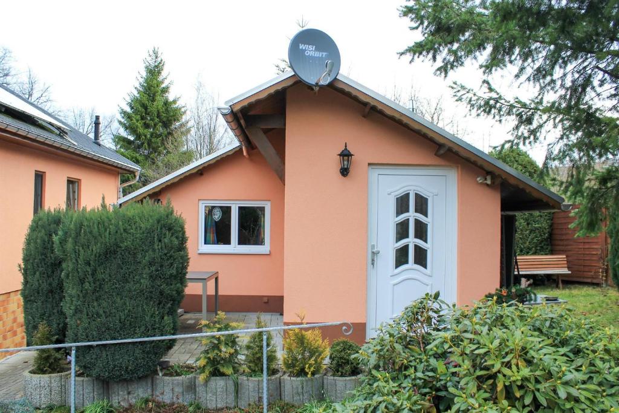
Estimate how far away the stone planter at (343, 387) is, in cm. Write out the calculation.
Opposite edges: (323, 383), (359, 383)
Real size ≈ 36.5 cm
Size in the image = 359 - 323 = 36 px
Focal length ≈ 470 px
Depth = focal length · real size / size in the image = 470 · 36.5 / 36 = 476.5 cm
